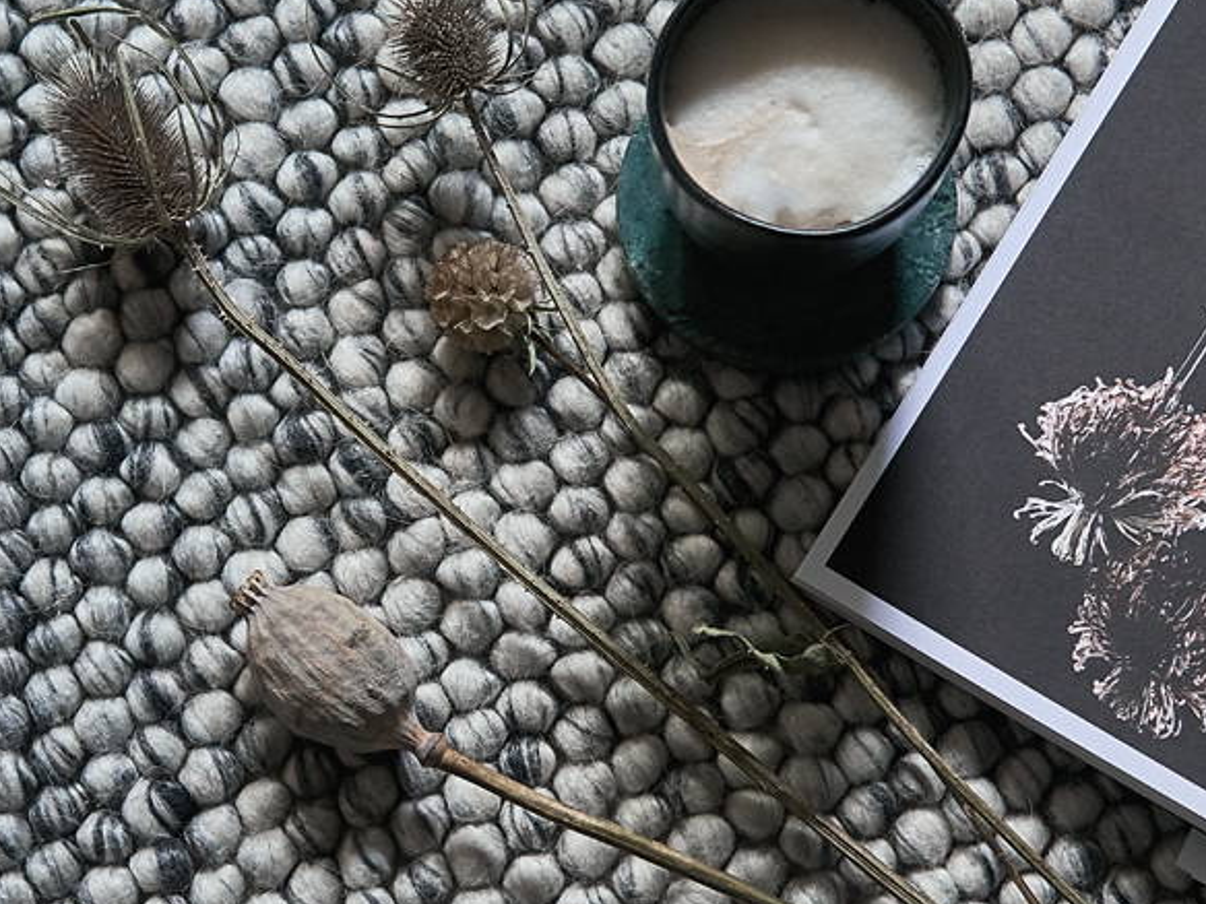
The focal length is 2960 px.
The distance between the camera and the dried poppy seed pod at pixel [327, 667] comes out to 73 centimeters.
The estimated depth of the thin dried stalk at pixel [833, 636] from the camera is 75 centimeters.
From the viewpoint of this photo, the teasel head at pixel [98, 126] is 75 centimeters away.
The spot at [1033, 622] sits 74 centimeters from the camera.
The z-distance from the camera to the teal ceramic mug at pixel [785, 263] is 71 centimeters.
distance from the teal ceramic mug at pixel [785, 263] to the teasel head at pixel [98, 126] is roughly 18 centimeters
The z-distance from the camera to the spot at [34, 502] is 77 centimeters.
